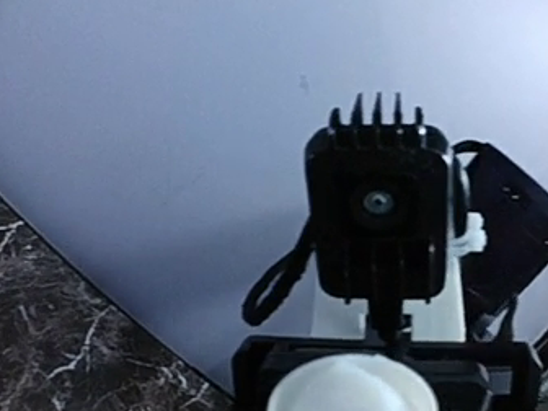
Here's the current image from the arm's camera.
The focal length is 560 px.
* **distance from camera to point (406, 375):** 7 centimetres
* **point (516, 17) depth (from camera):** 66 centimetres
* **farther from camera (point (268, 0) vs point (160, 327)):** point (160, 327)
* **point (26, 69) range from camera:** 78 centimetres
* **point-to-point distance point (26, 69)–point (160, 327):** 44 centimetres
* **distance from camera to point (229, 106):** 75 centimetres
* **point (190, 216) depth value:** 79 centimetres
